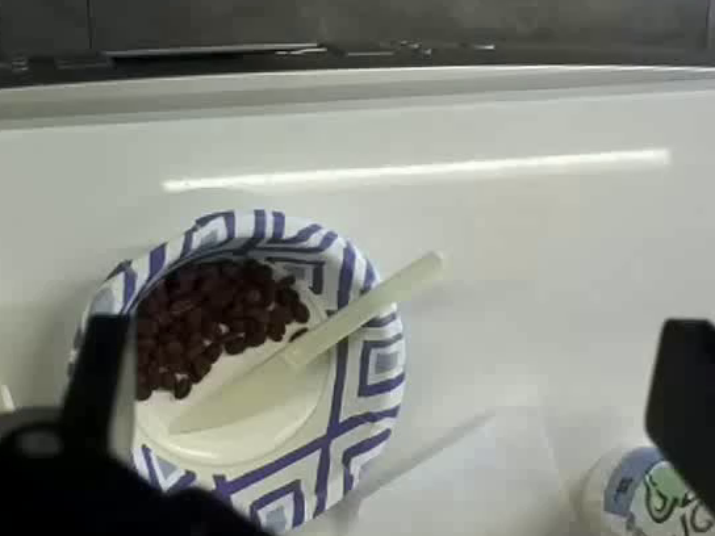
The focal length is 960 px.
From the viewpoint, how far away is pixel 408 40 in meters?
1.375

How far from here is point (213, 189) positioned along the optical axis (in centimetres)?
42.6

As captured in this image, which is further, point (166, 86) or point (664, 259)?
point (664, 259)

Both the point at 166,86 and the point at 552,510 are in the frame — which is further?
the point at 552,510

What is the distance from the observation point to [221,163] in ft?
1.395

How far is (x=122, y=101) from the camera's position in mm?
436

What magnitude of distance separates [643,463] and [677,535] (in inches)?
2.17

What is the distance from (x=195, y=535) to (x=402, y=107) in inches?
14.79

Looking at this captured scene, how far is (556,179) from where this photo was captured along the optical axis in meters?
0.487

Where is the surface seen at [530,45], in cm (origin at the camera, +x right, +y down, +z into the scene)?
(24.3, -32.2, 144.0)

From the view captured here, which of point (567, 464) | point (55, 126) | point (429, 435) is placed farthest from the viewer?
point (567, 464)

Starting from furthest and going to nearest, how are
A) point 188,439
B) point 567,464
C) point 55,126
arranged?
point 567,464 > point 188,439 > point 55,126

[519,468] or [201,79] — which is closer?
[201,79]

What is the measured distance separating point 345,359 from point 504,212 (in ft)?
0.343

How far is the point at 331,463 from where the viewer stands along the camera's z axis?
46.5 centimetres

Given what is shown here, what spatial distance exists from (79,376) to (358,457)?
13.38 inches

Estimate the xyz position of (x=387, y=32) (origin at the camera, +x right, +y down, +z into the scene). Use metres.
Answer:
(0.038, -0.330, 1.362)

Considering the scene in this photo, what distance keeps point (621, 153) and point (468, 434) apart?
0.158 m

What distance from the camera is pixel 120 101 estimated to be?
43.6 cm

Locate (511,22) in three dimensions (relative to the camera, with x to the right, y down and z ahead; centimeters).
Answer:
(21.5, -35.1, 142.2)

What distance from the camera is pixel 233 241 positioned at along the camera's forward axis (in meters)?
0.415

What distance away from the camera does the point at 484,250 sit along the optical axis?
0.481 meters

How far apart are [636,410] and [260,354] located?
0.208 metres
